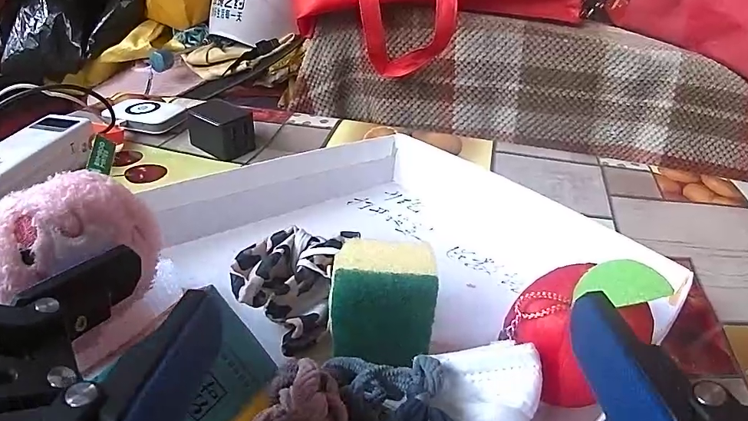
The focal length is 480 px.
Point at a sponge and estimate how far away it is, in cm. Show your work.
Position in the image: (383, 297)
Edges: (330, 295), (434, 305)
Apparent span = sqrt((434 - 330)^2 + (305 - 295)^2) = 104 px
Actual span: about 4.2 cm
Distance from the camera = focal length * actual span / apparent span = 480 * 4.2 / 104 = 19.4 cm
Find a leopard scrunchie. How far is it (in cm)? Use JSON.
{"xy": [286, 266], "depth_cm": 22.3}
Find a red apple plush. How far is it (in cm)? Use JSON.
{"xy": [555, 342], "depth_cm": 16.9}
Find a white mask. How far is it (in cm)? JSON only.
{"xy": [478, 412], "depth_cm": 14.5}
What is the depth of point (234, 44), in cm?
74.2
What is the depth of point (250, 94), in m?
0.71
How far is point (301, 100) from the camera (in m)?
0.66
